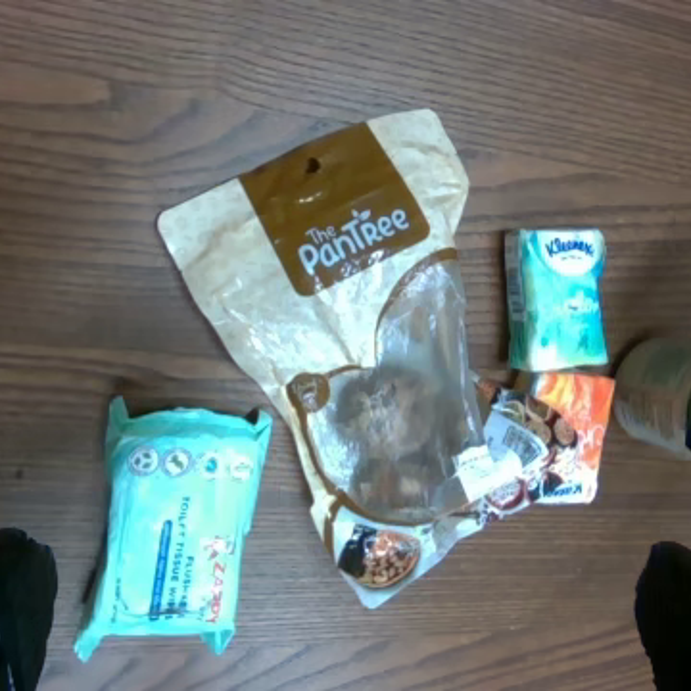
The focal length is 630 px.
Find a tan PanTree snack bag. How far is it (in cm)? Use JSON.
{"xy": [309, 246], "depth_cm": 28.5}
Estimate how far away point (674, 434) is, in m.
0.333
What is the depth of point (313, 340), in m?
0.301
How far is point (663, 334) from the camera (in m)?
0.388
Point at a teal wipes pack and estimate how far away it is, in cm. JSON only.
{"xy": [187, 453], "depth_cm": 29.3}
